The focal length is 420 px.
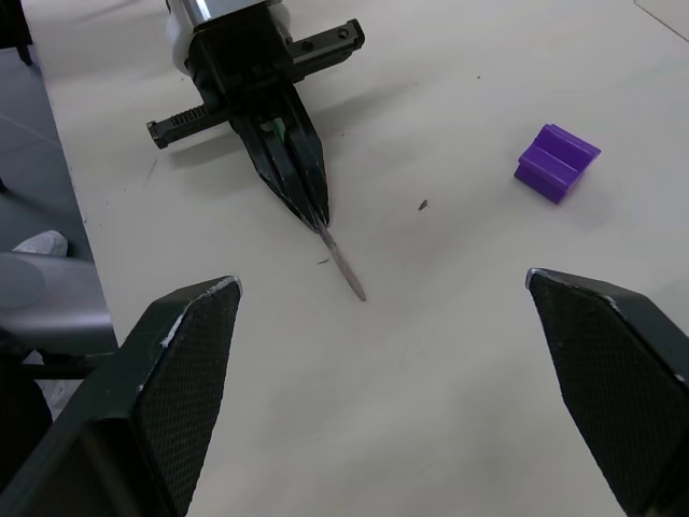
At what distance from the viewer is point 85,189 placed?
0.236 metres

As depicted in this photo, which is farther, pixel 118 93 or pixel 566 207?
pixel 118 93

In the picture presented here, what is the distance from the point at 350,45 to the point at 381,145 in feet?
0.183

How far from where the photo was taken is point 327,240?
21.4 cm

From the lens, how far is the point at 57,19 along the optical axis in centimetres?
31.7

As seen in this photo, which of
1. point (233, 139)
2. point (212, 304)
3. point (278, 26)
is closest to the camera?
point (212, 304)

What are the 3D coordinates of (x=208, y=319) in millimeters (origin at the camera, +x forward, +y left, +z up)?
(80, 26, -12)

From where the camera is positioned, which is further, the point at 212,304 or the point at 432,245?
the point at 432,245

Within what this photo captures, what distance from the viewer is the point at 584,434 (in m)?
0.081

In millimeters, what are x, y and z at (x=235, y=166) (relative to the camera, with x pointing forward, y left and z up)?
(241, 62, 51)

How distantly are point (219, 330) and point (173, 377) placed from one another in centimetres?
2.3

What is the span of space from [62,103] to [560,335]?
31.6 centimetres

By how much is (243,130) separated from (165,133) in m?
0.041

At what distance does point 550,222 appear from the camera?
0.216 metres

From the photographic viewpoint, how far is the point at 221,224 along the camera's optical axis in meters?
0.222

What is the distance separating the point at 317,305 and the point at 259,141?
0.090 metres

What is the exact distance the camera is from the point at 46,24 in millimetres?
313

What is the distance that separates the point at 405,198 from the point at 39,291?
33.7 cm

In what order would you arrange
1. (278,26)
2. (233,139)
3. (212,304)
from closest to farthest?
1. (212,304)
2. (278,26)
3. (233,139)

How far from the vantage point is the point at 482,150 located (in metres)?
0.242

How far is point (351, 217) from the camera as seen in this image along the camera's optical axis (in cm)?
22.0

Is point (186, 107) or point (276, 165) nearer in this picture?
point (276, 165)

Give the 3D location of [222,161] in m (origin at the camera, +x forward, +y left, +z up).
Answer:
(0.243, 0.070, 0.055)
